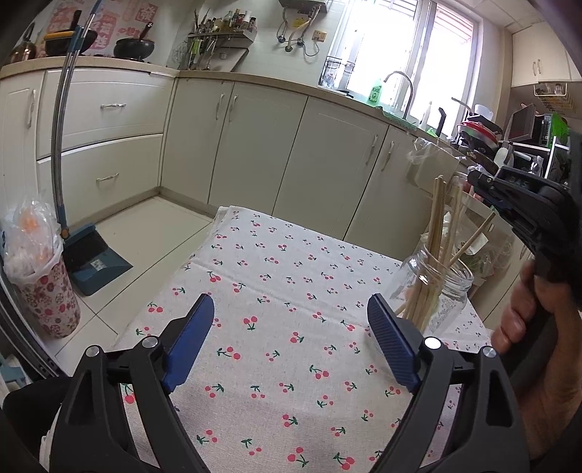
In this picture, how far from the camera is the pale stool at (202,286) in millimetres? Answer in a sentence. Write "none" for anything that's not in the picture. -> none
quick q: the cherry-print tablecloth at (291,327) under 100 millimeters from the cam? Reply YES or NO. Write "none" for anything that's not in the picture. -> NO
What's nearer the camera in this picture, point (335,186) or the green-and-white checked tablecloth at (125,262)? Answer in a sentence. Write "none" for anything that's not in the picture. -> none
